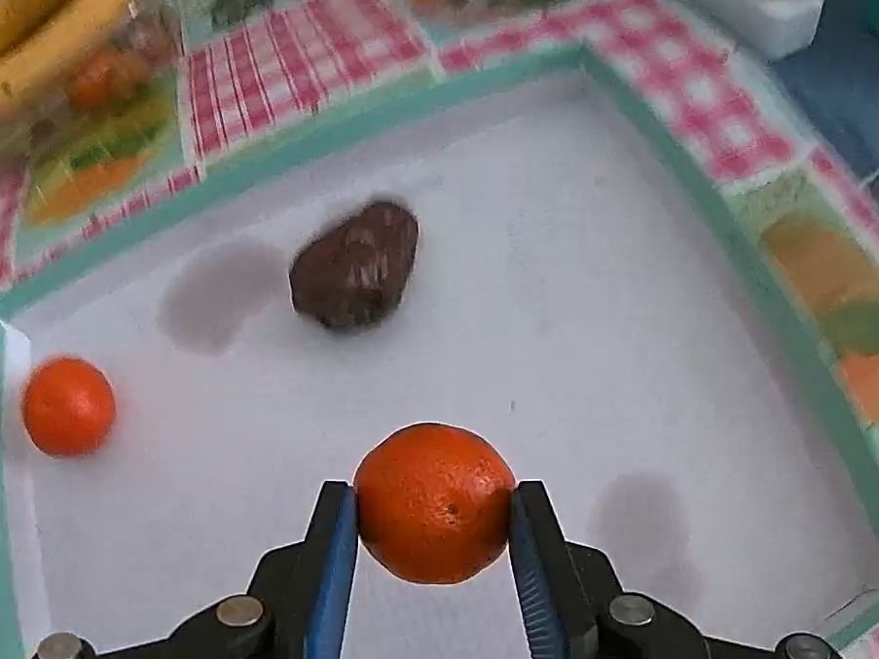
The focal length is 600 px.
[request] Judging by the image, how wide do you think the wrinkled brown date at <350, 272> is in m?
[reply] 0.035 meters
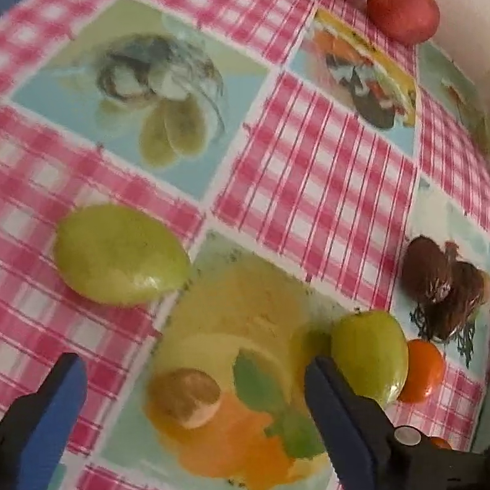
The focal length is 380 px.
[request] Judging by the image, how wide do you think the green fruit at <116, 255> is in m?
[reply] 0.036 meters
